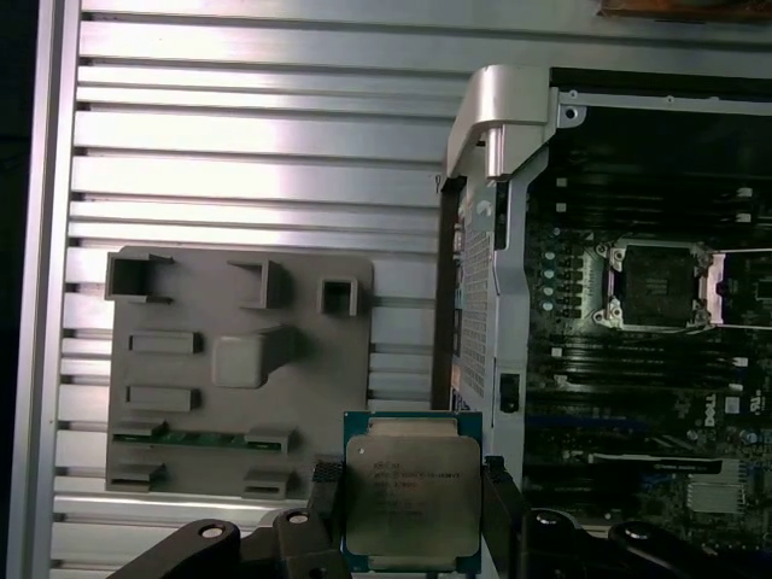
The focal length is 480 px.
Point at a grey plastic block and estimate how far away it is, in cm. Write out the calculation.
Pixel: (159, 398)
Edge pixels: (126, 396), (198, 401)
Apparent size = sqrt((198 - 126)**2 + (401 - 396)**2) = 72 px
Actual size ~ 6.0 cm
Distance = focal length * actual size / apparent size = 480 * 6.0 / 72 = 40.0 cm
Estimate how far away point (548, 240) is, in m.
0.39
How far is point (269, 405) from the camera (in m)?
0.40
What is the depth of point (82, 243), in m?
0.42
